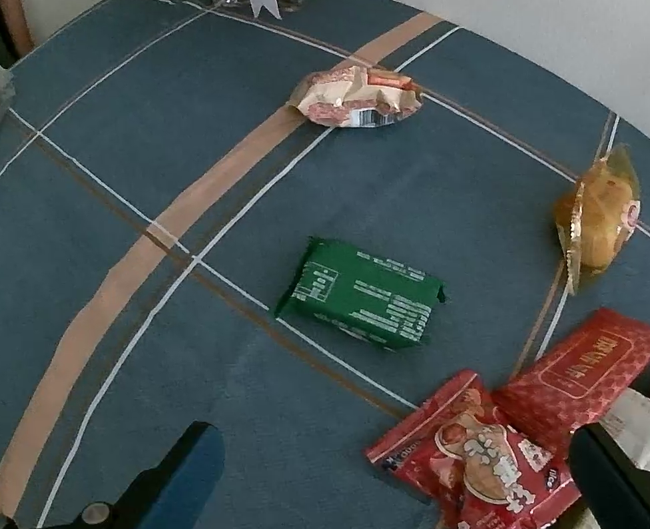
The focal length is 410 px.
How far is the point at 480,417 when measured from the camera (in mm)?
181

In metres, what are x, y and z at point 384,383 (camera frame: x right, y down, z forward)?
(0.031, 0.063, 0.208)

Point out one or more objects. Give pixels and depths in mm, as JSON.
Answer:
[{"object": "red flat packet", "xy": [583, 368], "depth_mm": 185}, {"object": "green packet", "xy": [360, 293], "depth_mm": 205}, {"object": "red cartoon packet", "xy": [479, 467], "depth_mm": 156}, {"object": "orange bun packet", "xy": [595, 213], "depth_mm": 220}]

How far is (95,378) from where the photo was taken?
7.99 inches

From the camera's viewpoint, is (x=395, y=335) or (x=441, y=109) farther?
(x=441, y=109)

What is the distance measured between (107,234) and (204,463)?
8.11 inches

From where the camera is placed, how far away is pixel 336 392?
0.673 ft

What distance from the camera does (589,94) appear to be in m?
0.354

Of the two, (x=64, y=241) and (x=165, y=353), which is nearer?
(x=165, y=353)

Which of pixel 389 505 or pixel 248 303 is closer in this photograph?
pixel 389 505

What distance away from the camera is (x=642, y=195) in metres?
0.288

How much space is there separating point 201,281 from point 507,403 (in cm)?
18.5

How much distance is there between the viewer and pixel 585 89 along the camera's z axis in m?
0.354

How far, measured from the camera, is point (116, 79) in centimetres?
32.8

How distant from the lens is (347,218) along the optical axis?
256 millimetres

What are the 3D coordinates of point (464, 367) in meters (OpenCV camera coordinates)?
(0.077, 0.057, 0.213)

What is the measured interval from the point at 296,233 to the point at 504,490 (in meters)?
0.182

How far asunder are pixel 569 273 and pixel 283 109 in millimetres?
240
